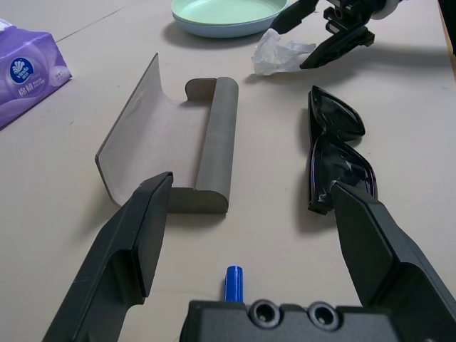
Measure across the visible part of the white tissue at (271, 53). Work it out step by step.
Actual size ≈ 5.6 cm
Endpoints: (255, 48), (299, 64)
Apparent size = √((299 − 255)² + (64 − 48)²) = 47 px
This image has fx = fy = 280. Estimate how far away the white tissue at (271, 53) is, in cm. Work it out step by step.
Depth = focal length × actual size ÷ apparent size = 280 × 5.6 ÷ 47 = 33.4 cm
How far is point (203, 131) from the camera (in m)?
0.277
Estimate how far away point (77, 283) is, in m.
0.067
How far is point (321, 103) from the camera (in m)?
0.262
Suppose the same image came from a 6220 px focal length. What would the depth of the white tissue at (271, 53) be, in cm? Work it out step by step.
Depth = focal length × actual size ÷ apparent size = 6220 × 5.6 ÷ 47 = 741.1 cm
